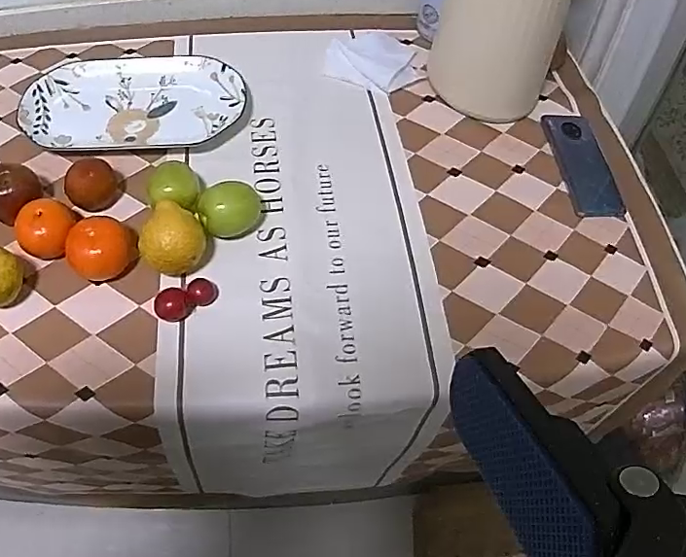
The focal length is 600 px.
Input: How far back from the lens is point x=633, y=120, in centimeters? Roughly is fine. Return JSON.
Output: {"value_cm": 88}
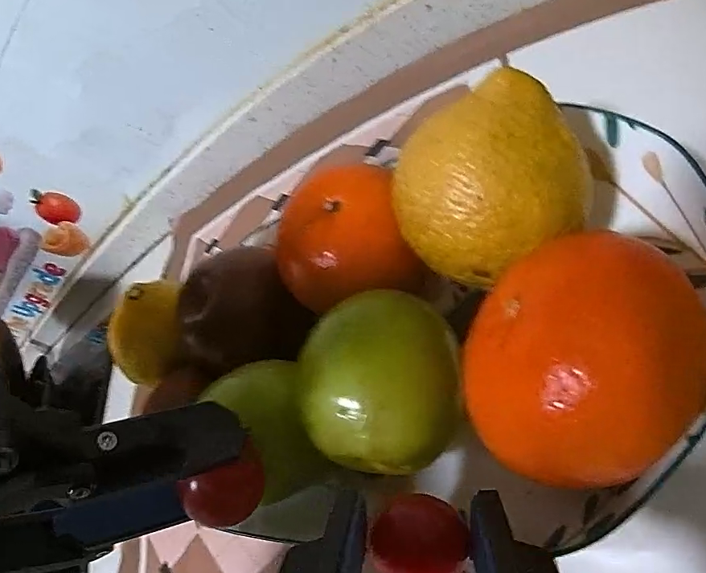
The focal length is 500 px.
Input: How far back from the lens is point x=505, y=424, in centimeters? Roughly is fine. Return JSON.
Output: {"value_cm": 10}
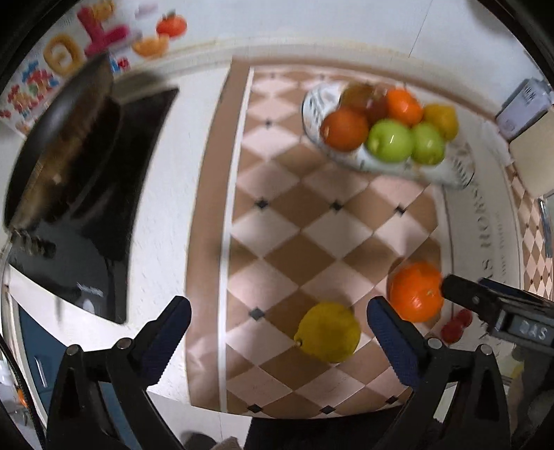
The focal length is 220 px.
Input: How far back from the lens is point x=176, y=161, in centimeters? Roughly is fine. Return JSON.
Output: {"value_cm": 26}
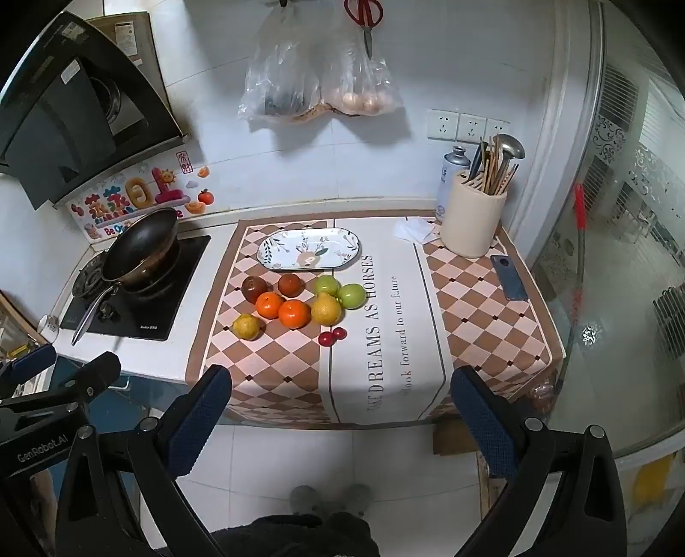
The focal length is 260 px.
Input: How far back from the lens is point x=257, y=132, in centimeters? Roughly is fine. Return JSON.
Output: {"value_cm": 62}
